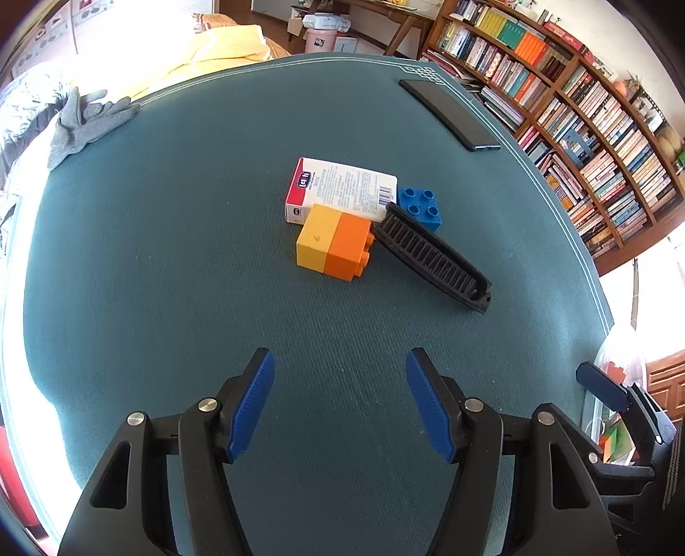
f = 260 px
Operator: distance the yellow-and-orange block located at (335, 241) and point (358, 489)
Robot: around 156 millimeters
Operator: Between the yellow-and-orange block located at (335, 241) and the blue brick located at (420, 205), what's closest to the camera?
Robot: the yellow-and-orange block
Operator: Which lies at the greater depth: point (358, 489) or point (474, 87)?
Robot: point (474, 87)
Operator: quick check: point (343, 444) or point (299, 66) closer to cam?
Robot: point (343, 444)
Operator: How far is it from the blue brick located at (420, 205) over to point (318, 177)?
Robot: around 78 millimeters
